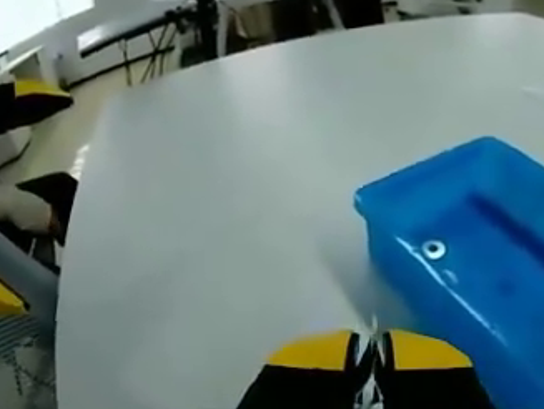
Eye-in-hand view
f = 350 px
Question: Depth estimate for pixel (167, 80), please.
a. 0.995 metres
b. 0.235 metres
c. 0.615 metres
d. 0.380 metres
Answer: c. 0.615 metres

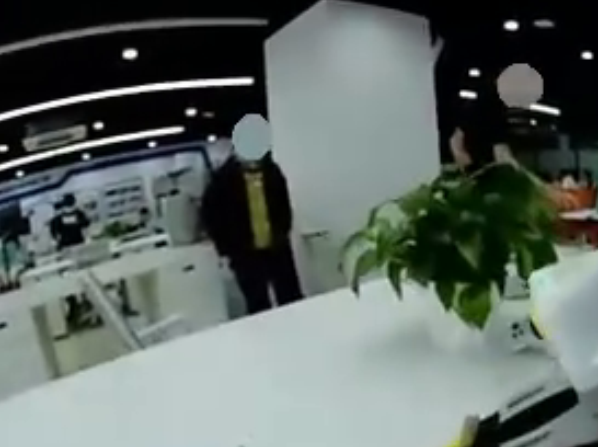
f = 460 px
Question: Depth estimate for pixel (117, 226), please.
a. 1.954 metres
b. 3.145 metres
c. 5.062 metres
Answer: c. 5.062 metres

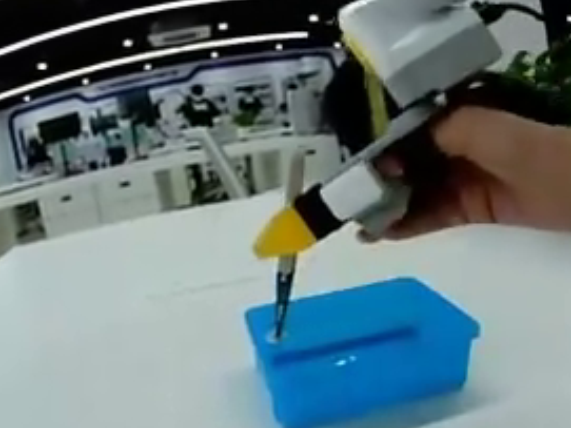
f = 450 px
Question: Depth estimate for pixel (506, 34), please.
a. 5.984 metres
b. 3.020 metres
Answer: b. 3.020 metres

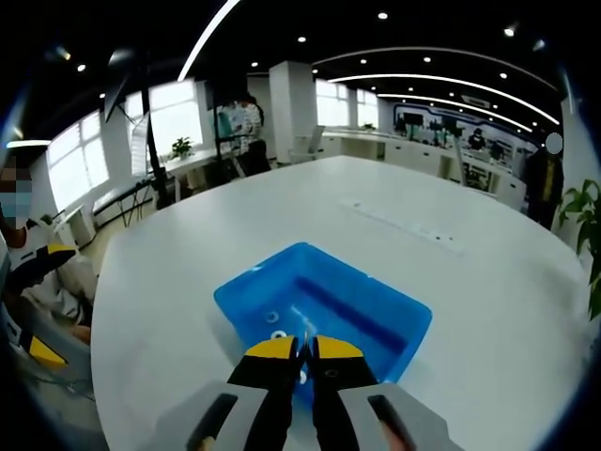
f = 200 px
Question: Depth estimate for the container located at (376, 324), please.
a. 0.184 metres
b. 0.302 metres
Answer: a. 0.184 metres

